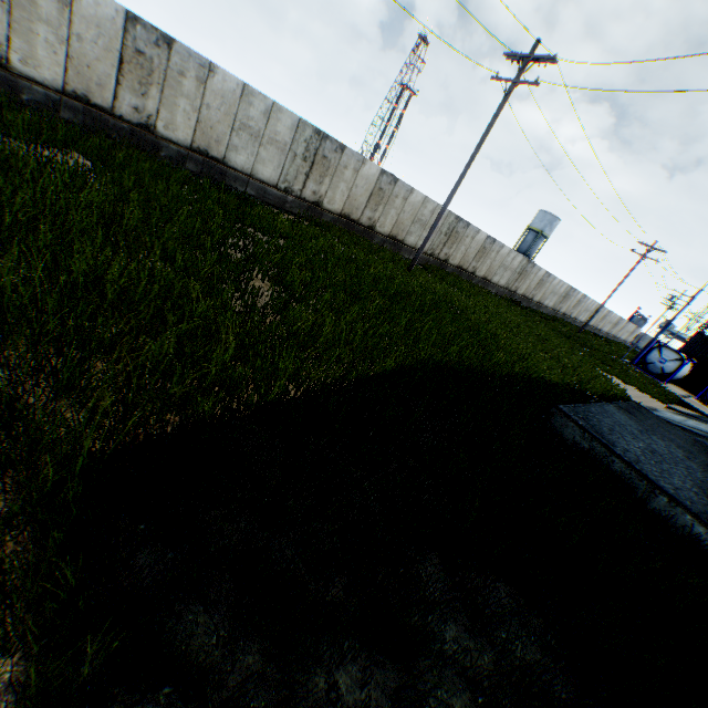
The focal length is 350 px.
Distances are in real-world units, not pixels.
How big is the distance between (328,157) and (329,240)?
474cm

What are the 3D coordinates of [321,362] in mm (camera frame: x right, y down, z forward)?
(-484, 123, 5254)

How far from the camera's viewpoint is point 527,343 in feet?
51.6

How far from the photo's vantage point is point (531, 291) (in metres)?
33.5

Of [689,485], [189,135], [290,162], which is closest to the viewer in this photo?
[689,485]

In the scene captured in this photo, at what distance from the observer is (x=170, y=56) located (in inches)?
455

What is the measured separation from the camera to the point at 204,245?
7441 mm

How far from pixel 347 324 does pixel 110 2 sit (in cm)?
1226

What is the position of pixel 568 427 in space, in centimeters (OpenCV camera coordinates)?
(459, 158, 759)

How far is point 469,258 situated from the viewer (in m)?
25.7

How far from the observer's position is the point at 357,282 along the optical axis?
10.6 meters

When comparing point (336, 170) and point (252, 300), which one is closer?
point (252, 300)

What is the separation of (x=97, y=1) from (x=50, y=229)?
1057 centimetres

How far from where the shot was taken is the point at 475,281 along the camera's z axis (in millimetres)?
27750

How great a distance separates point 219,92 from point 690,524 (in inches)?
690

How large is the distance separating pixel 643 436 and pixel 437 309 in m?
6.94

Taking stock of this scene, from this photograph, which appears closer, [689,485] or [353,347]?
[353,347]

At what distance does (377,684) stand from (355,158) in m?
18.5

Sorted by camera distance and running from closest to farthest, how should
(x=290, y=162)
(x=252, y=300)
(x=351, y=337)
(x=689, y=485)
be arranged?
1. (x=252, y=300)
2. (x=351, y=337)
3. (x=689, y=485)
4. (x=290, y=162)

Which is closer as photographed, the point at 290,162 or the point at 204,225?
the point at 204,225

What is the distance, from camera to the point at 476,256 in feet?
85.3

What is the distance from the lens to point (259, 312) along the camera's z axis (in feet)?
19.7

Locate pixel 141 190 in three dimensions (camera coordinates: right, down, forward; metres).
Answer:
(-4.73, -3.62, 7.86)
